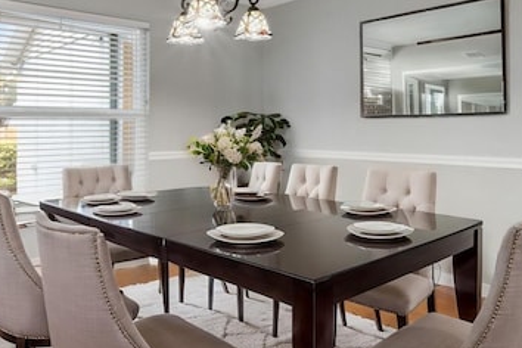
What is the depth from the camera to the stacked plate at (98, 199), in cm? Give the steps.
Edge pixels: (81, 201), (120, 197)
True size across the view ≈ 22.4 cm
Size in pixels = √((120 - 81)² + (201 - 197)²) = 39 px
Focal length ≈ 490 px
Distance from the camera = focal length · true size / size in pixels = 490 · 22.4 / 39 = 281.4 cm
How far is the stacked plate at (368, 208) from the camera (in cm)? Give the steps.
Edge pixels: (340, 208), (396, 208)
True size across the view ≈ 27.7 cm
Size in pixels = 396 - 340 = 56 px
Distance from the camera = focal length · true size / size in pixels = 490 · 27.7 / 56 = 242.4 cm
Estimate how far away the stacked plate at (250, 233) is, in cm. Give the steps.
Edge pixels: (206, 233), (284, 233)
True size across the view ≈ 29.6 cm
Size in pixels = 284 - 206 = 78 px
Distance from the camera = focal length · true size / size in pixels = 490 · 29.6 / 78 = 185.9 cm
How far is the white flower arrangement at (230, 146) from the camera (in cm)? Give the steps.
Edge pixels: (187, 148), (261, 143)
True size across the view ≈ 37.8 cm
Size in pixels = √((261 - 187)² + (148 - 143)²) = 74 px
Distance from the camera = focal length · true size / size in pixels = 490 · 37.8 / 74 = 250.3 cm
